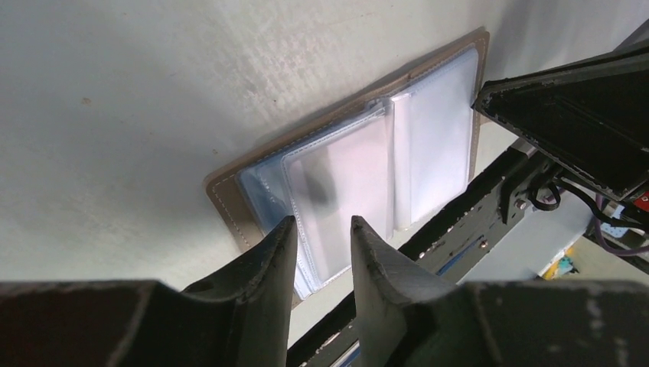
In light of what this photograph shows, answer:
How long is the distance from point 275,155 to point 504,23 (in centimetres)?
14.4

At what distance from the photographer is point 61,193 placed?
3.83 inches

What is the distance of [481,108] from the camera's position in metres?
0.178

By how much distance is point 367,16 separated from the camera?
0.409 feet

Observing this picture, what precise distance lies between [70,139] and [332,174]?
0.316 ft

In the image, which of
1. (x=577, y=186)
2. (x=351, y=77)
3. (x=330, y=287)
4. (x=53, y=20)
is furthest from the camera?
(x=577, y=186)

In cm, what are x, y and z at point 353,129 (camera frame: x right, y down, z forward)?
(1.2, -2.4, 14.4)

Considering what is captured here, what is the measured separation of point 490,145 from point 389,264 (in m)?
0.193

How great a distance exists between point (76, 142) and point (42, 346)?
0.082 meters

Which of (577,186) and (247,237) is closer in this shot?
(247,237)

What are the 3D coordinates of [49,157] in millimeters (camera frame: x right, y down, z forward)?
(-77, -8, 91)

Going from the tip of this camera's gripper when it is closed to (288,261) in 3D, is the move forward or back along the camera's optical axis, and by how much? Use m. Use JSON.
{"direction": "back", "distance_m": 0.032}

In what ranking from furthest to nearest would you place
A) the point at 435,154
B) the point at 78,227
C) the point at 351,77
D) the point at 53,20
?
the point at 435,154 > the point at 351,77 > the point at 78,227 > the point at 53,20

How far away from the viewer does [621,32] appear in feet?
0.878

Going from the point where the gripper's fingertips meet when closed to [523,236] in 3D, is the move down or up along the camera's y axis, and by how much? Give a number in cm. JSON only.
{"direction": "down", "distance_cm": 5.2}

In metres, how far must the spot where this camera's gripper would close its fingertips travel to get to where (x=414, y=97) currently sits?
0.073

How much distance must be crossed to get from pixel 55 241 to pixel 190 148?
5.1cm

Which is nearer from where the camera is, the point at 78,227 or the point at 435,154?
the point at 78,227

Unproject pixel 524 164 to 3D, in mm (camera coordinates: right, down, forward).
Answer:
(177, -18, 291)

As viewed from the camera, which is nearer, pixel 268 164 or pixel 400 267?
pixel 400 267

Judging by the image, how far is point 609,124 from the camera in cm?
15.2

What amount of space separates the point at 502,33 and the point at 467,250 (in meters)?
0.210

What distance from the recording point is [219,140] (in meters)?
0.117

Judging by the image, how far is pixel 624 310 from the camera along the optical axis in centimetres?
3.1

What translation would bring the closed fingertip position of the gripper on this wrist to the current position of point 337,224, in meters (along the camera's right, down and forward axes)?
(0.007, 0.003, 0.021)

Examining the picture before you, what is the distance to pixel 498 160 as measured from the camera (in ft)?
0.931

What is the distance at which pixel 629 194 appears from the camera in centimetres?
14.9
